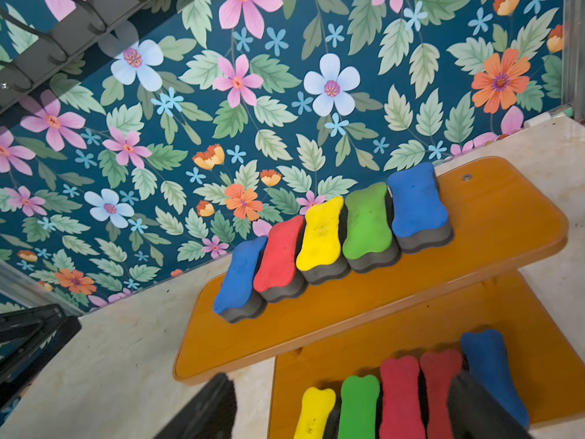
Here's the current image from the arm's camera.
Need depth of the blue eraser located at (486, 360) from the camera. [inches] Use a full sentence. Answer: The depth of the blue eraser located at (486, 360) is 8.5 in.
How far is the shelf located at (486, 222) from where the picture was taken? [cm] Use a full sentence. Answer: The estimated depth of the shelf located at (486, 222) from the camera is 17.5 cm.
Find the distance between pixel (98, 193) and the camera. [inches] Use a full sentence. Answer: In camera coordinates, pixel (98, 193) has a depth of 25.1 in.
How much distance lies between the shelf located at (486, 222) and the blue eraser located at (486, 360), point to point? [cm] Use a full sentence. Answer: The shelf located at (486, 222) and the blue eraser located at (486, 360) sit about 11.9 cm from each other.
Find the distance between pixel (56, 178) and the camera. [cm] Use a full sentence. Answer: The camera sees pixel (56, 178) at a depth of 62.7 cm.
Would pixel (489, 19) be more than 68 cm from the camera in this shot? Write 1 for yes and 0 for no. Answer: 0
